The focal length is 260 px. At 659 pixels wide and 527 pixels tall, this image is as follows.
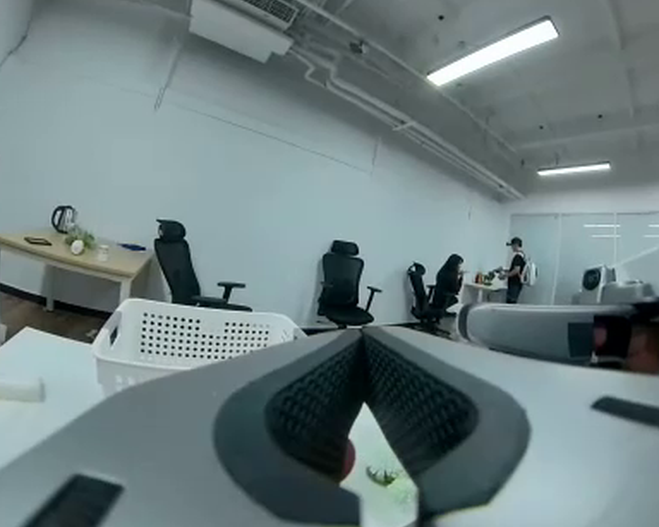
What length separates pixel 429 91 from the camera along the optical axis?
2.984 metres

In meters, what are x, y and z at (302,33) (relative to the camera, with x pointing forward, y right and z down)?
(1.889, -0.327, -2.176)

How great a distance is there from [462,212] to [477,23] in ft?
10.391

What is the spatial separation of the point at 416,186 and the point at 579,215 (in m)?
3.403

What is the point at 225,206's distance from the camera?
8.143 ft

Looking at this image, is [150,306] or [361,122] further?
[361,122]

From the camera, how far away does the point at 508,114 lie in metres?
3.173

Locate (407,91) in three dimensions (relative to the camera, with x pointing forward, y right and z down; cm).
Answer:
(297.4, 106.6, -236.5)

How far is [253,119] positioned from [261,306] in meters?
1.989

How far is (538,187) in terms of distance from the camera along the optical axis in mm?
4266

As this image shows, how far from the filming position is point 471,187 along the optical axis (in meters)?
4.347

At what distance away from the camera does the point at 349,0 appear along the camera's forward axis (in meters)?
1.600

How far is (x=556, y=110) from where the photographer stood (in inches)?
104.15

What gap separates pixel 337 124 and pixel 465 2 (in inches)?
78.50

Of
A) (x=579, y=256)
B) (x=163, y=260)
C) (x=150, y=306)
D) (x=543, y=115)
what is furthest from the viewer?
(x=579, y=256)

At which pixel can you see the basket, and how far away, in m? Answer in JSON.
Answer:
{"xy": [184, 344], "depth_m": 0.552}

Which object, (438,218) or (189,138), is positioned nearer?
(189,138)

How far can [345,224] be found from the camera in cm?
315.4
